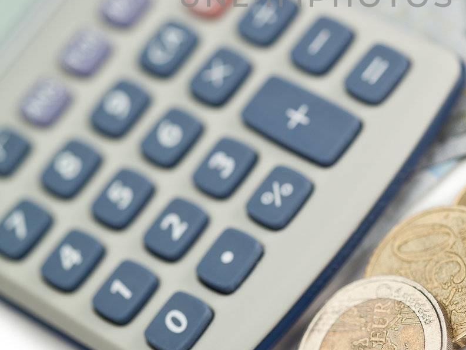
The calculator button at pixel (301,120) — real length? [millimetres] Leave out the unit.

18

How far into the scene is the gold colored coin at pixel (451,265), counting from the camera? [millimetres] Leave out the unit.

255

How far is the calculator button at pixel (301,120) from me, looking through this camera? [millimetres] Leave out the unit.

279

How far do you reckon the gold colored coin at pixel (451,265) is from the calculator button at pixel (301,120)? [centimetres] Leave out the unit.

4.0

